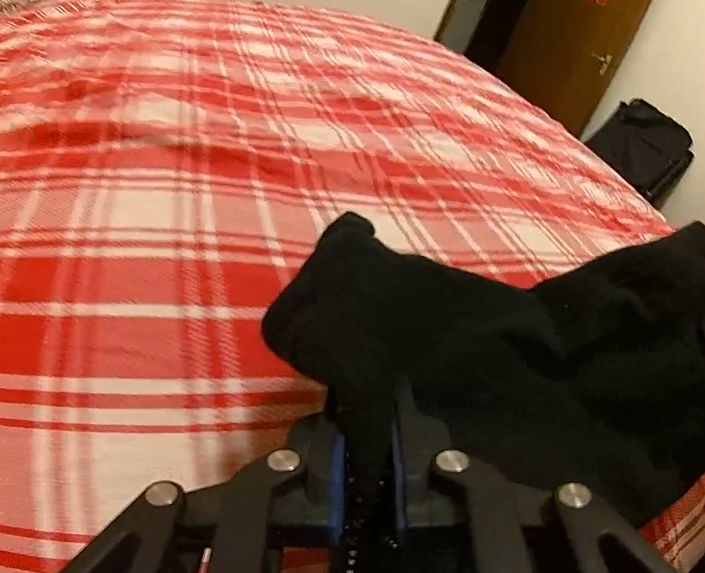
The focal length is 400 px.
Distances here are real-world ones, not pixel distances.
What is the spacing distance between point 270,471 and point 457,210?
31.9 centimetres

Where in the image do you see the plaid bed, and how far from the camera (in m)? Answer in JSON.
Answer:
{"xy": [87, 230], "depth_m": 0.196}

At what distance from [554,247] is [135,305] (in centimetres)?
35.7

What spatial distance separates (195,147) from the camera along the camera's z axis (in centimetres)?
28.8

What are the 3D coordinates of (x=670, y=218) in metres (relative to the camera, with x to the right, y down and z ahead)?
(1.865, -0.397, 1.755)

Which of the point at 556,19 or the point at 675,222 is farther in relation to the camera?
the point at 556,19

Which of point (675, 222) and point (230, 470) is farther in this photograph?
point (675, 222)

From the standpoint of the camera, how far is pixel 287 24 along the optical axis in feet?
2.760

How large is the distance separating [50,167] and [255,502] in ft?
0.945

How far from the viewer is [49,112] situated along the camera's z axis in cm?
27.1

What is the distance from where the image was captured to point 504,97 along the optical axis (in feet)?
2.919

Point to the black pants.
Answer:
(510,354)

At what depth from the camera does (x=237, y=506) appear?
6.3cm

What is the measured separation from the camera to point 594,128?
85.37 inches

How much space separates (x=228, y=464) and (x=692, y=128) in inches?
104.77

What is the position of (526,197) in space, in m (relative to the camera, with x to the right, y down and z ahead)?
(0.205, -0.106, 0.429)

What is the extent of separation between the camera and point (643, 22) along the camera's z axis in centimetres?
164.0

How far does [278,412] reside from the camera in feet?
0.539

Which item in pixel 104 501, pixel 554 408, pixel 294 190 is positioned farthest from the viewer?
pixel 294 190
